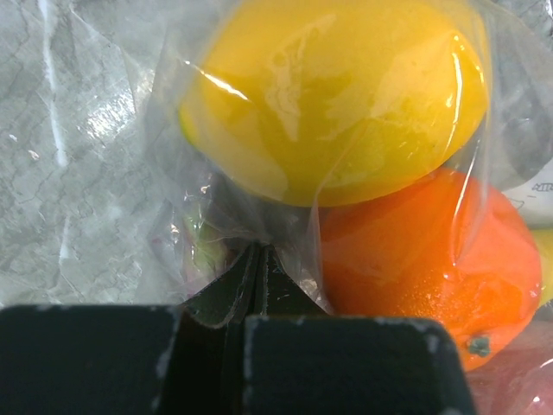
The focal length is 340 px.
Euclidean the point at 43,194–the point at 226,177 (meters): 0.076
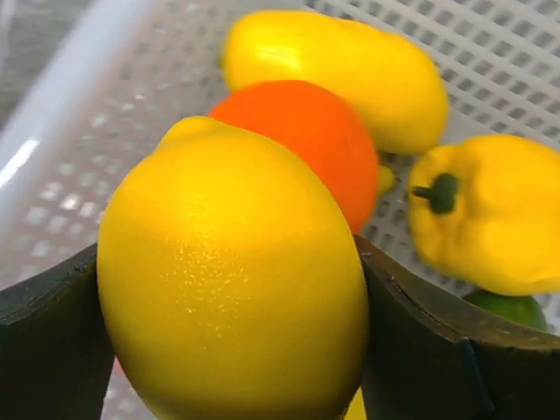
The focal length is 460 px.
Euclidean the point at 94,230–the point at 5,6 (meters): 0.164
